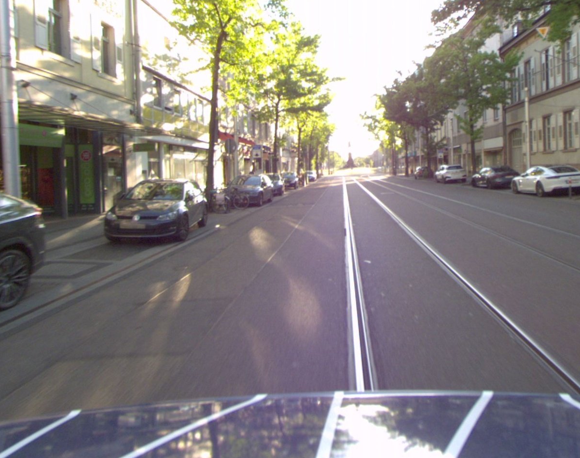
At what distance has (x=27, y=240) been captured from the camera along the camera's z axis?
6.30 meters

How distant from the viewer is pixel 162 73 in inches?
871

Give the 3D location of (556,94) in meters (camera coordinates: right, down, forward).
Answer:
(17.41, -8.71, 25.91)

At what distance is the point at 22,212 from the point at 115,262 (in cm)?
295

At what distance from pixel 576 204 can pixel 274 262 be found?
13.4 m

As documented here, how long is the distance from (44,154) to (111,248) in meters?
7.31

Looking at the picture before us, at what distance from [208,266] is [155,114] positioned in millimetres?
15107

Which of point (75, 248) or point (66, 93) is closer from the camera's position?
point (75, 248)

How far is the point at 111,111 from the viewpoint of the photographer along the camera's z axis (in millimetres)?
17365

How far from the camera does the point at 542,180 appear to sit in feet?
59.3

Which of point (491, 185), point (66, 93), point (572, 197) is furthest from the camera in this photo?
point (491, 185)

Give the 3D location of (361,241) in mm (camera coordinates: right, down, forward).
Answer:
(1673, 254, 9814)

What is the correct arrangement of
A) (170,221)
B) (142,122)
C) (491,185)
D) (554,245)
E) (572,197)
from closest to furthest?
(554,245) < (170,221) < (572,197) < (142,122) < (491,185)

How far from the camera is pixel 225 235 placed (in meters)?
12.3

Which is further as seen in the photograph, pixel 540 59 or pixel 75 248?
pixel 540 59

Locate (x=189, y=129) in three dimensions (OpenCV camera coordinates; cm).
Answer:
(-567, -589, 2599)

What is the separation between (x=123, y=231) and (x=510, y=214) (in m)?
11.1

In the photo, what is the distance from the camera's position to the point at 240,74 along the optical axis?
1846 centimetres

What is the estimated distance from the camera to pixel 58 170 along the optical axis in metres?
15.1

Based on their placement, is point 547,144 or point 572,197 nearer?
point 572,197

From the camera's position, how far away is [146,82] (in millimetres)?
20269

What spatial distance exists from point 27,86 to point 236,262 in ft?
29.6

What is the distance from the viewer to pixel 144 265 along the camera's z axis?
30.1ft
